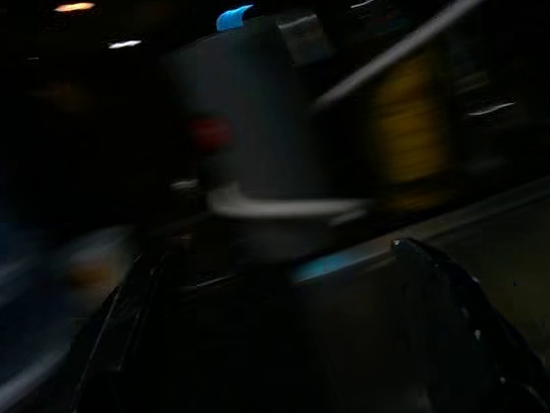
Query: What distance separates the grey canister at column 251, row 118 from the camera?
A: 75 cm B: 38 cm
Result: B: 38 cm
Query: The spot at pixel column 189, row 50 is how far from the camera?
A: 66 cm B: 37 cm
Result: B: 37 cm
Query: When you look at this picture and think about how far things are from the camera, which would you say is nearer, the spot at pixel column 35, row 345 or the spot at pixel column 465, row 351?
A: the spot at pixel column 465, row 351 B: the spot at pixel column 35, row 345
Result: A: the spot at pixel column 465, row 351
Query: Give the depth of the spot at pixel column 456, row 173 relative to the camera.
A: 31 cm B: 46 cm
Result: B: 46 cm
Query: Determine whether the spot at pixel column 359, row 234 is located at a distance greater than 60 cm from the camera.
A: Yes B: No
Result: B: No
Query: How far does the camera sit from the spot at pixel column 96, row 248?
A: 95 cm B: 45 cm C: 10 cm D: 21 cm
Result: B: 45 cm
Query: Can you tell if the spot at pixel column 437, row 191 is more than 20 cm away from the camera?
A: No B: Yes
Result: B: Yes
